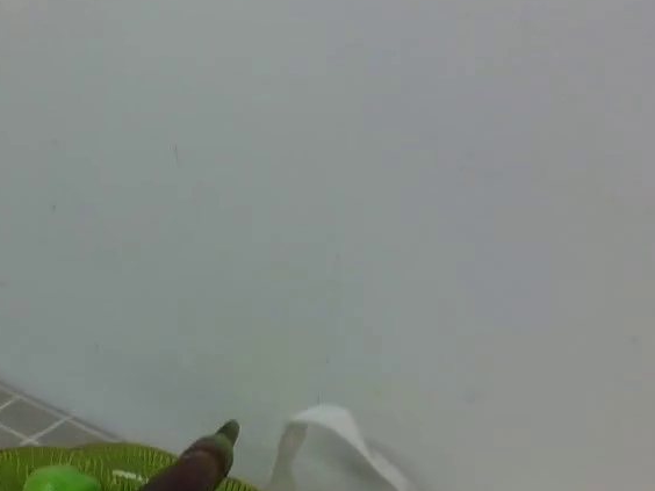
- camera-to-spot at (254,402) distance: 70.4 centimeters
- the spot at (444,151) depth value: 59.6 centimeters
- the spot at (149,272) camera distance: 71.4 centimeters
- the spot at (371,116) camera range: 61.0 centimeters
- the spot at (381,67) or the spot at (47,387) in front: the spot at (381,67)
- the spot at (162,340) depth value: 72.6 centimeters
